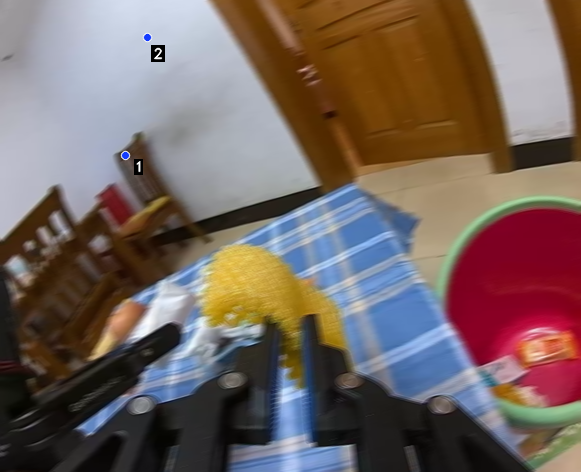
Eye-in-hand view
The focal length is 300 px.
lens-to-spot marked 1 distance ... 6ft.
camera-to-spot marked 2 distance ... 4ft.
